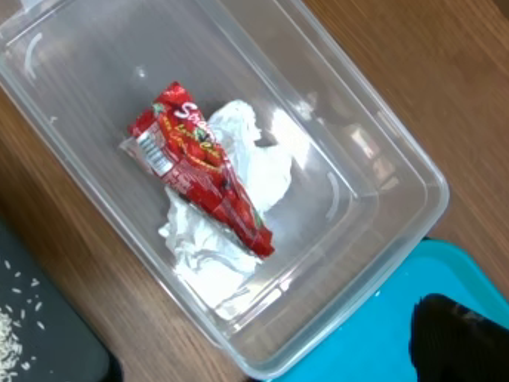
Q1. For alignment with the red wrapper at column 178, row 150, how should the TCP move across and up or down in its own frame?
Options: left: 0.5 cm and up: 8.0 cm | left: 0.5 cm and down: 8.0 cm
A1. left: 0.5 cm and down: 8.0 cm

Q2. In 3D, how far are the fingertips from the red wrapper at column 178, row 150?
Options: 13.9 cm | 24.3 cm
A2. 24.3 cm

